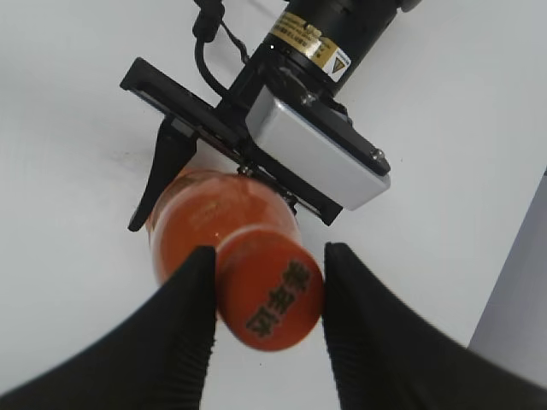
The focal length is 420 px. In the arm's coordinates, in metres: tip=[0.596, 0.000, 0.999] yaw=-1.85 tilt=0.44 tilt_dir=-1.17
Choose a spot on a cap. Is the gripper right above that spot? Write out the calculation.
Cap: at (273, 300)
Going straight down, the gripper lands at: (271, 278)
Gap right in the picture ~ -0.003 m
Gap up in the picture ~ -0.001 m
Picture right, in the arm's axes = (cos(yaw), sin(yaw)) = (cos(-1.85), sin(-1.85)) = (-0.276, -0.961)
Picture up, in the arm's axes = (-sin(yaw), cos(yaw)) = (0.961, -0.276)
Move = gap right * picture right + gap up * picture up = -0.003 * (-0.276, -0.961) + (-0.001) * (0.961, -0.276) = (0.000, 0.003) m
Goal = tip + move = (0.596, 0.000) + (0.000, 0.003) = (0.596, 0.003) m
Length of the move = sqrt(0.000**2 + 0.003**2) = 0.003 m
Lined up (within 0.02 m)? 0.003 < 0.02, so yes
